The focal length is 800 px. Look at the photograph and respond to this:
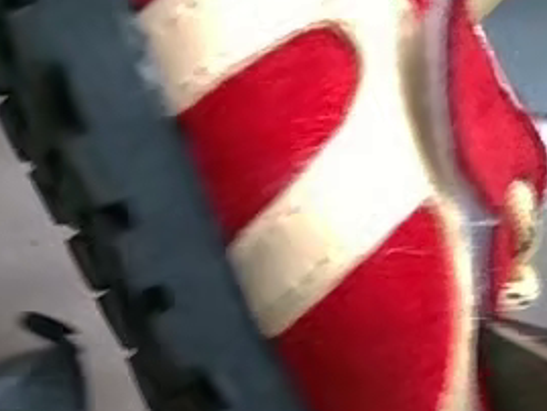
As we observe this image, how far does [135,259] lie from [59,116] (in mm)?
18

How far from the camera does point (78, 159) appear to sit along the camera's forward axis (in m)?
0.09

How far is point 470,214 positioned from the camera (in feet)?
0.31

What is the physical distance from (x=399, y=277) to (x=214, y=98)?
2.6cm

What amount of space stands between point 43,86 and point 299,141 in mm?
28

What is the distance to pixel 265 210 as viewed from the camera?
81 mm

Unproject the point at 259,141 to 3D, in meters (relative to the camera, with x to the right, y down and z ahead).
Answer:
(-0.001, -0.006, 0.081)

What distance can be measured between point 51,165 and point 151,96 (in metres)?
0.02

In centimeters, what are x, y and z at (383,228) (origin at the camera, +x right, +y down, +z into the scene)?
(1.1, 0.2, 8.4)

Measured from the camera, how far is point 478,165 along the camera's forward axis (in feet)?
0.31

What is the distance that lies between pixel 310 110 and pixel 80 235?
0.101ft

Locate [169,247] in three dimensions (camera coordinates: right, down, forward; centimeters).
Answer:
(-1.1, 0.4, 8.3)

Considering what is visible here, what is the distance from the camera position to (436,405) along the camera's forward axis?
0.268ft

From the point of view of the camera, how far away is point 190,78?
8.4 centimetres

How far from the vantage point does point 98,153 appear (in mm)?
86

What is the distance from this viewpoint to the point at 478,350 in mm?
103

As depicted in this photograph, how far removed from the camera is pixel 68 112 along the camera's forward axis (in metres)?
0.09
